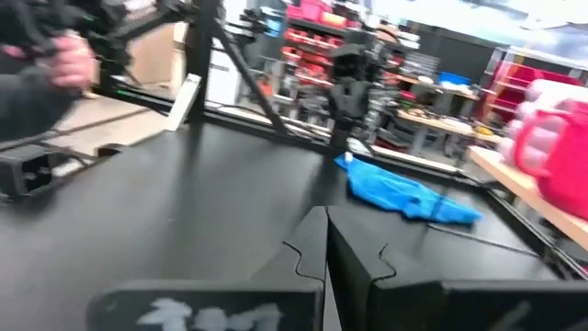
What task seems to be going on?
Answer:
Possibly picking up or folding cloth
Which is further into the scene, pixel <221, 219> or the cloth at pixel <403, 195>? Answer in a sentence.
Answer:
Of pixel <221, 219> and the cloth at pixel <403, 195>, the more remote from the camera is the cloth at pixel <403, 195>.
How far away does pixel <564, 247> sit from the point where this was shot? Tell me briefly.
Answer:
Pixel <564, 247> has a depth from the camera of 0.500 m.
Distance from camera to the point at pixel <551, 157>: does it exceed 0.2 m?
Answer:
Yep.
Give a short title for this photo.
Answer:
Robot gripper in a busy workshop
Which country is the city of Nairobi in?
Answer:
Nairobi is in Kenya.
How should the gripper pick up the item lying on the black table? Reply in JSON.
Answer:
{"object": "blue cloth", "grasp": "pinch a raised fold from above", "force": "gentle", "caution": "avoid pressing the fingertips hard into the table"}
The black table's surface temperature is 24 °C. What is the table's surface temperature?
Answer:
24 °C
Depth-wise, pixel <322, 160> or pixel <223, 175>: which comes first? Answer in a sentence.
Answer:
Checking pixel <322, 160> against pixel <223, 175>, the one with less depth is pixel <223, 175>.
